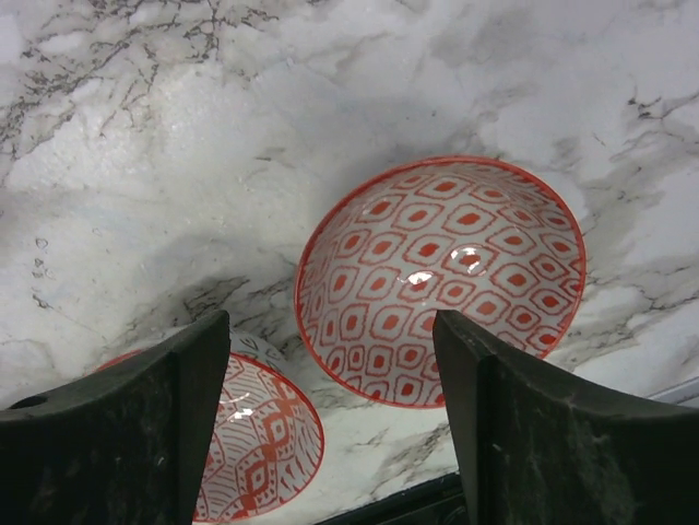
Operator: Going by depth from the camera, is the point at <346, 409> the nearer one relative to the point at <606, 213>?
[a] No
[b] Yes
Robot: a
Operator: Going by depth from the camera, is the point at <390, 255> the nearer one relative to the point at <372, 509>?
[a] No
[b] Yes
Robot: b
Operator: Camera-to-point at <252, 167> range?
[a] 11.5 cm
[b] 20.1 cm
Robot: b
Operator: What depth does the camera see the point at <427, 127> at?
[a] 19.8 cm
[b] 12.3 cm
Robot: a
Operator: Give me the range from the camera to the point at <650, 120>.
[a] 33.7 cm
[b] 12.2 cm
[c] 56.0 cm
[d] 20.3 cm
Robot: d
Operator: What's the straight distance from the point at <390, 255> over to the point at <606, 213>?
[a] 25.4 cm
[b] 17.2 cm
[c] 11.7 cm
Robot: c
Operator: In the actual world, the point at <252, 167> is how far from the point at <372, 509>?
[a] 11.6 cm
[b] 17.7 cm
[c] 41.3 cm
[d] 27.0 cm
Robot: d
